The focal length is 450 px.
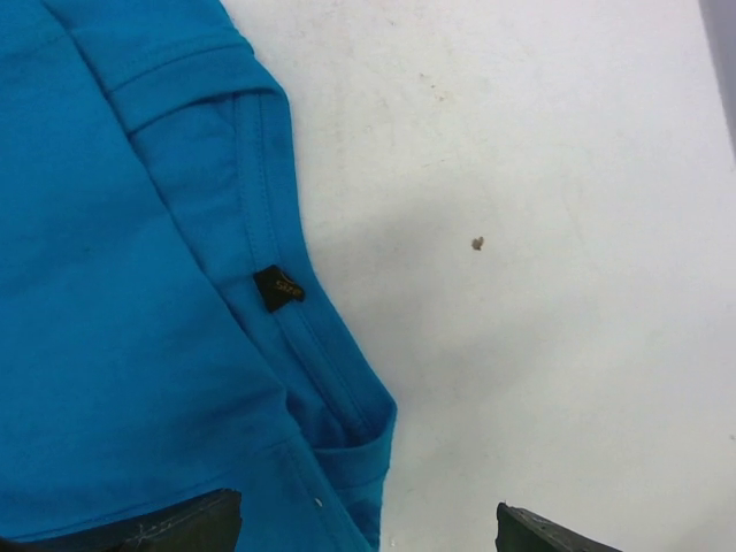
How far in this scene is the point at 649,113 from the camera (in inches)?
9.12

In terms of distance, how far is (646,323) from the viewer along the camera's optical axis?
0.252 metres

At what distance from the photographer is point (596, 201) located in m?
0.228

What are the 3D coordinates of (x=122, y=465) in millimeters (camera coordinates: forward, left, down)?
(159, 86, 68)

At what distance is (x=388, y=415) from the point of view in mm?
189

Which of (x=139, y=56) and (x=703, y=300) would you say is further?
(x=703, y=300)

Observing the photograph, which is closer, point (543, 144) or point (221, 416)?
point (221, 416)

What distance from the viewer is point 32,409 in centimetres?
15.1

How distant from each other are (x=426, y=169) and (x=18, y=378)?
170 mm

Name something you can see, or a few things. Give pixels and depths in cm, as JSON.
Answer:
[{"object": "small black tag", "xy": [277, 288], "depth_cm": 17.1}]

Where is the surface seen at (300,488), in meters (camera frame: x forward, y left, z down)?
(0.181, 0.026, 0.086)

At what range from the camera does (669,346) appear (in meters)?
0.261

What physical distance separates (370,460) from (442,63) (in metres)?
0.170

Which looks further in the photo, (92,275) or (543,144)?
(543,144)

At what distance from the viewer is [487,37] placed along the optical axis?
196 mm

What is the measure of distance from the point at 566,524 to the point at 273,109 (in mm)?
265

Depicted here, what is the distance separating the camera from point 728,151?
0.255 metres

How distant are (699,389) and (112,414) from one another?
0.318 m
